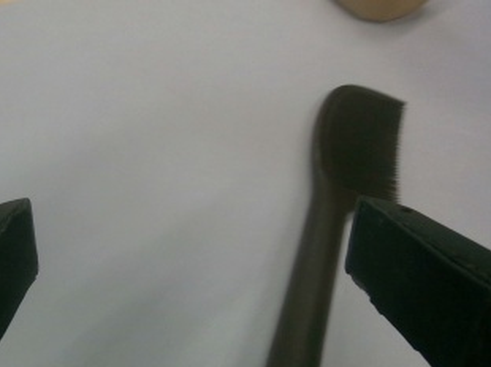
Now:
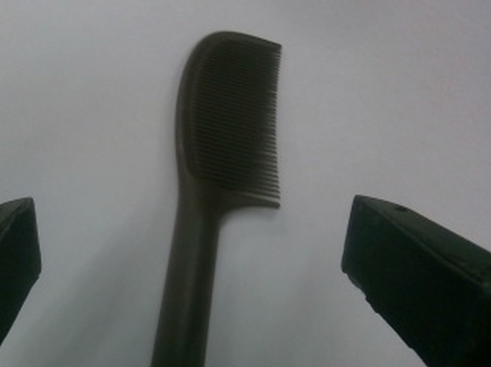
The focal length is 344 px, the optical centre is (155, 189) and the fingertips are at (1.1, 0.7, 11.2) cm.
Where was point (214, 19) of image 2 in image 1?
[346, 77]
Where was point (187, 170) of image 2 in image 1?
[321, 169]
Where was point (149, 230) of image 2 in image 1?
[280, 228]
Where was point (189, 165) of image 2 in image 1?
[323, 165]
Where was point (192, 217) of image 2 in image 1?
[322, 211]
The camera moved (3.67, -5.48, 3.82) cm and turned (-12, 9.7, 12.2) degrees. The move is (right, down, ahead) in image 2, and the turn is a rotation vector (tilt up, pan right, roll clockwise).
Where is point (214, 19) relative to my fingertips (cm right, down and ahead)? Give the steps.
Same point in image 1: (346, 77)
Lens distortion: small
Corrected for the turn = (346, 77) rotated by (12, -9.7, -12.2) degrees = (256, -32)
Disparity in y = -32 - 19 = -51 px
Pixels from centre = -32 - 189 = -221 px
Depth = (focal length * move down - pixels from centre * move ahead) / disparity = (344 * (-5.48) - (-221) * 3.82) / (-51) = (-1885.12 - (-844.22)) / (-51) = -1040.9 / (-51) = 20.4 cm
Right of the camera = (x - centre x) * depth / focal length = (214 - 155) * 20.4 / 344 = 3.5 cm
Down from the camera = (y - centre y) * depth / focal length = (19 - 189) * 20.4 / 344 = -10.1 cm
From the fingertips = (right, down, depth) - fingertips = (3.5, -10.1, 20.4) - (1.1, 0.7, 11.2) = (2.4, -10.8, 9.2) cm
Between the fingers? no
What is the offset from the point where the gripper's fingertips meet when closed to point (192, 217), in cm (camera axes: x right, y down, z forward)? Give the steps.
Same point in image 1: (322, 211)
Lens distortion: small
Corrected for the turn = (322, 211) rotated by (12, -9.7, -12.2) degrees = (251, 111)
Disparity in y = 111 - 217 = -106 px
Pixels from centre = 111 - 189 = -78 px
Depth = (focal length * move down - pixels from centre * move ahead) / disparity = (344 * (-5.48) - (-78) * 3.82) / (-106) = (-1885.12 - (-297.96)) / (-106) = -1587.16 / (-106) = 15.0 cm
Right of the camera = (x - centre x) * depth / focal length = (192 - 155) * 15.0 / 344 = 1.6 cm
Down from the camera = (y - centre y) * depth / focal length = (217 - 189) * 15.0 / 344 = 1.2 cm
From the fingertips = (right, down, depth) - fingertips = (1.6, 1.2, 15.0) - (1.1, 0.7, 11.2) = (0.5, 0.5, 3.8) cm
Between the fingers? no
